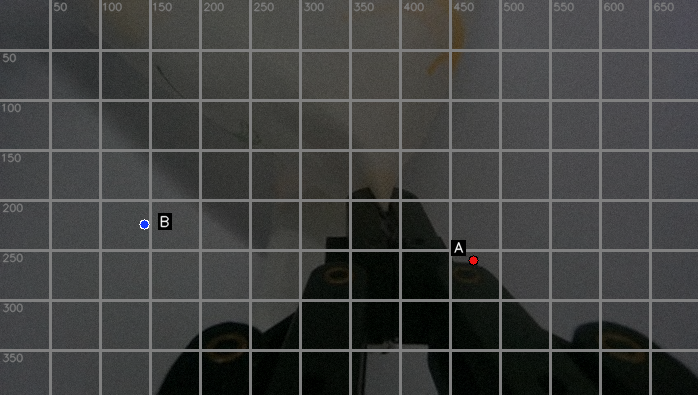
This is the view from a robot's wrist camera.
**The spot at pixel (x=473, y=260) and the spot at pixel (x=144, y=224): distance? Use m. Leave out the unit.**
0.179

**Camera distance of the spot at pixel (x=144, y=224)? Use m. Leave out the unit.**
0.200

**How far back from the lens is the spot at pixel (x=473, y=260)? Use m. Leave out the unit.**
0.176

